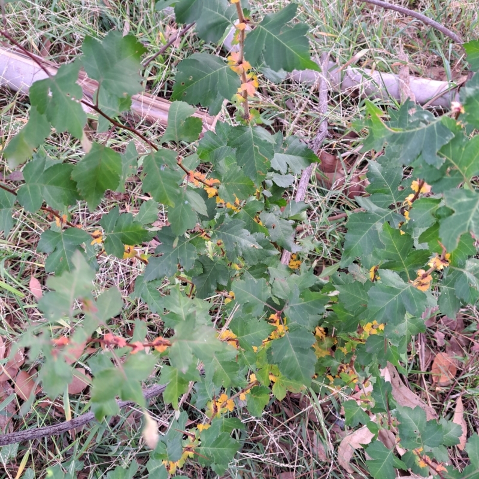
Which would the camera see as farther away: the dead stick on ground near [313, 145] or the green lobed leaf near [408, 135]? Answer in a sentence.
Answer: Between the dead stick on ground near [313, 145] and the green lobed leaf near [408, 135], the object deeper in the scene is the dead stick on ground.
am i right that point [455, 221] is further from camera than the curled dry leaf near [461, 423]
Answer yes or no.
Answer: no
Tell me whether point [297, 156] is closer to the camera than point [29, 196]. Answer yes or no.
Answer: no
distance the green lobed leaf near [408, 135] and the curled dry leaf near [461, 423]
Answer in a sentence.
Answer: The Euclidean distance from the green lobed leaf near [408, 135] to the curled dry leaf near [461, 423] measures 22.6 inches.
